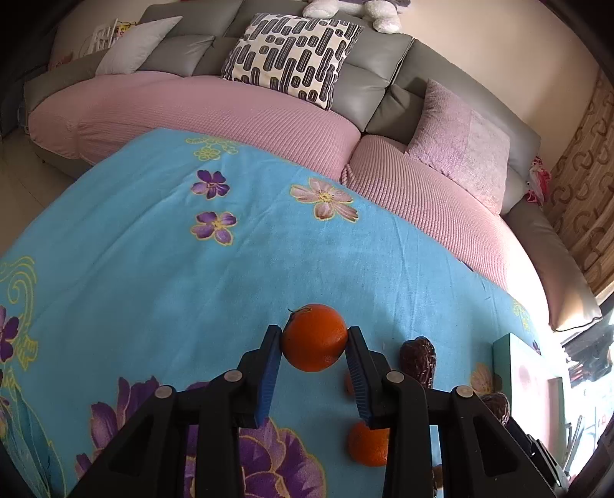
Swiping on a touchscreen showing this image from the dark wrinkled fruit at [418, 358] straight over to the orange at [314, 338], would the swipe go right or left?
left
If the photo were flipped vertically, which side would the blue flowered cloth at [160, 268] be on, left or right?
left
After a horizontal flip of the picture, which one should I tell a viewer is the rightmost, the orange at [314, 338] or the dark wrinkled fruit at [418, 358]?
the orange
